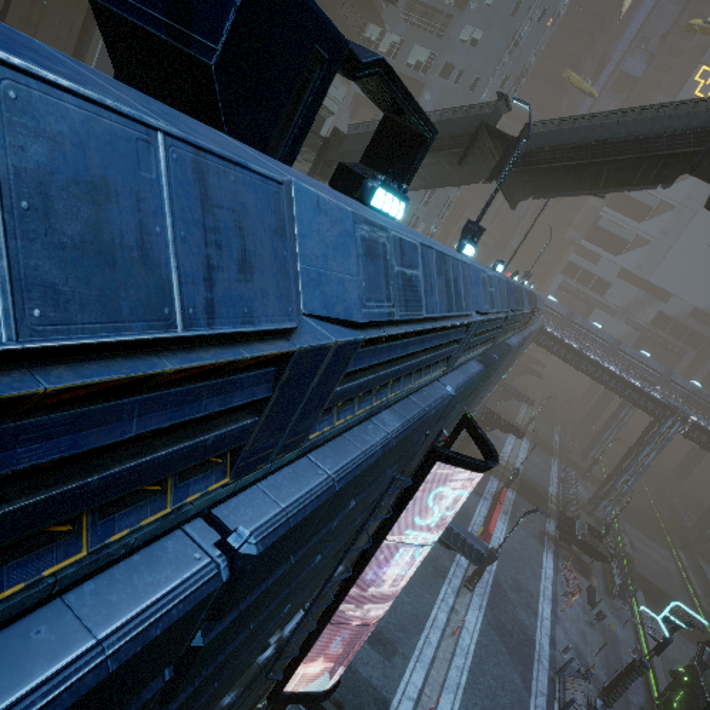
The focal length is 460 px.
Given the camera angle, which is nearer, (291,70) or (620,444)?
(291,70)

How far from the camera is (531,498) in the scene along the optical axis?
36249 mm

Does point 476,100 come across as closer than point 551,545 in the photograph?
No

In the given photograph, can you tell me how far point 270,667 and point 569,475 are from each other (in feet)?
129

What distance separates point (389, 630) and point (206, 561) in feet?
61.2

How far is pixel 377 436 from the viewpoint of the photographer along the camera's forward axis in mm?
5404

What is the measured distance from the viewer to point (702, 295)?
214ft

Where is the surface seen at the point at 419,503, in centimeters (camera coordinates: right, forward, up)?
(265, 1834, -594)

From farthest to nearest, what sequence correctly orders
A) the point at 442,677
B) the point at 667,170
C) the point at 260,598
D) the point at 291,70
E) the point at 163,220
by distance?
the point at 442,677 > the point at 667,170 > the point at 291,70 > the point at 260,598 > the point at 163,220

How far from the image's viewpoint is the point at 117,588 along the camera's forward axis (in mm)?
2535

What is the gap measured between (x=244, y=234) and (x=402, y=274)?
2546 millimetres

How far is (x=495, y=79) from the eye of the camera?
119 feet

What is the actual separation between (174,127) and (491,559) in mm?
24217

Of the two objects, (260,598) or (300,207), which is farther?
(260,598)

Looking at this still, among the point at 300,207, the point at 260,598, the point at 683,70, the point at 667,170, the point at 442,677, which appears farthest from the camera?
the point at 683,70

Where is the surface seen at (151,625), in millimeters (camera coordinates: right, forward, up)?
(-1033, 2495, -1385)

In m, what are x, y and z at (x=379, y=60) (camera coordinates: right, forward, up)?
(0.35, 6.04, 4.00)

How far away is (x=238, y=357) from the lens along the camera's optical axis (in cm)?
238

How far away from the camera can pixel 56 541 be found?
2.20 meters

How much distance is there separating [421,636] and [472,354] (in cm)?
1416

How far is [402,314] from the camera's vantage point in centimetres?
470

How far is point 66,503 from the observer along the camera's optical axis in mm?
2014

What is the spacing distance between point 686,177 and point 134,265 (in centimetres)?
8568
